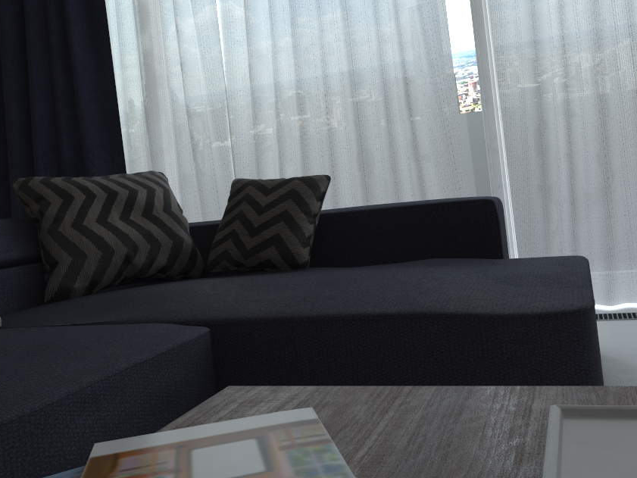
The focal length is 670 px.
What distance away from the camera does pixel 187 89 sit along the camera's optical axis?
3.26 meters

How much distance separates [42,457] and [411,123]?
2.14 metres

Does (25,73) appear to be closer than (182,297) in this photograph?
No

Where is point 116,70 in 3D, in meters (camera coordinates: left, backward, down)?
(1.06, -3.47, -0.88)

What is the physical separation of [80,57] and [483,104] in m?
2.06

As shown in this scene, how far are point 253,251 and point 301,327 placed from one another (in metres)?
0.77

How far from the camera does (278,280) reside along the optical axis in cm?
193

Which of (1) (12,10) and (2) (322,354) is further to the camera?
(1) (12,10)

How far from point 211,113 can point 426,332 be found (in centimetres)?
212

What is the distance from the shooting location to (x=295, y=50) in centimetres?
303

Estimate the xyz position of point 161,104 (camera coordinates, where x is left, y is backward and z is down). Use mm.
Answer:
(804, -3391, -691)

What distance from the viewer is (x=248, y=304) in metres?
1.70

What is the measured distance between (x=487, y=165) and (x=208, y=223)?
1239mm

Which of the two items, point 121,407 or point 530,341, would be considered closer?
point 121,407

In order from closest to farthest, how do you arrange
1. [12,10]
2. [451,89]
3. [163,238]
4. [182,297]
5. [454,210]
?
[182,297]
[454,210]
[163,238]
[451,89]
[12,10]

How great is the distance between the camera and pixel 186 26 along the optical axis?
3269 millimetres

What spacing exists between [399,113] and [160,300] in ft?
5.02

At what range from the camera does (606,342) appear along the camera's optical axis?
217 cm

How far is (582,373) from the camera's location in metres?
1.37

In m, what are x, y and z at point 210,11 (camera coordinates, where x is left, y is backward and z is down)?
(0.53, -3.21, -1.12)

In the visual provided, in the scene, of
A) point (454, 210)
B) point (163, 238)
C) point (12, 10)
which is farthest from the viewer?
point (12, 10)

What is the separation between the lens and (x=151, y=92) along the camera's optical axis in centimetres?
336

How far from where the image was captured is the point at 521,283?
168 cm
